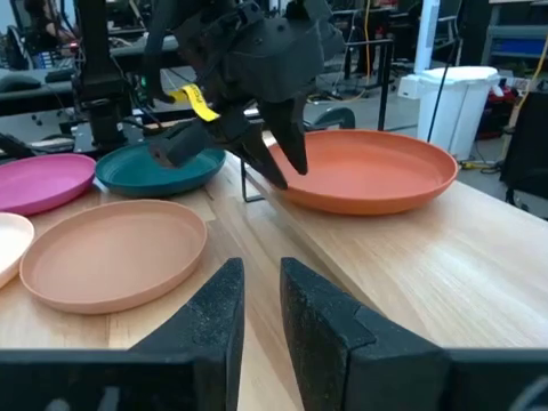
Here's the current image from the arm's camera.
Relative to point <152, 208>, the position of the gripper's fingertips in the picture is lower.
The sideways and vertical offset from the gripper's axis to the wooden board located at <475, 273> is 170 mm right and 84 mm down.
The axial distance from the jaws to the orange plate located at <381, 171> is 313 mm.
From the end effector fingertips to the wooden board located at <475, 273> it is 235 mm.
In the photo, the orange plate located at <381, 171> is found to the right of the gripper.
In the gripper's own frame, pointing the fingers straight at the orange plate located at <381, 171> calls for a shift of 162 mm right and 53 mm down.
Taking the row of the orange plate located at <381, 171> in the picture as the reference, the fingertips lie below it.
